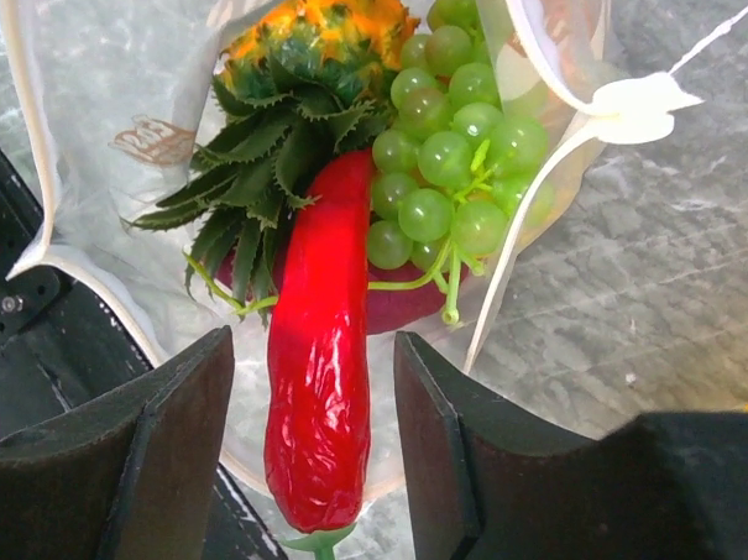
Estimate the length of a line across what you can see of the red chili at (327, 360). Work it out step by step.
Physical size ≈ 2.8 cm
Opposite edges: (267, 360), (366, 361)
Size in the image = √((366 - 267)² + (361 - 360)²) = 99 px
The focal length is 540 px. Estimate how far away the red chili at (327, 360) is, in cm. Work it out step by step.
Distance from the camera = focal length × physical size / size in the image = 540 × 2.8 / 99 = 15.3 cm
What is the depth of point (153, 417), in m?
0.084
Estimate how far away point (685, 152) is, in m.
0.290
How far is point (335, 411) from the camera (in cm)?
14.3
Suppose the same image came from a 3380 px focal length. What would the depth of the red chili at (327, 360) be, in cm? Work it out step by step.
Distance from the camera = focal length × physical size / size in the image = 3380 × 2.8 / 99 = 95.6 cm
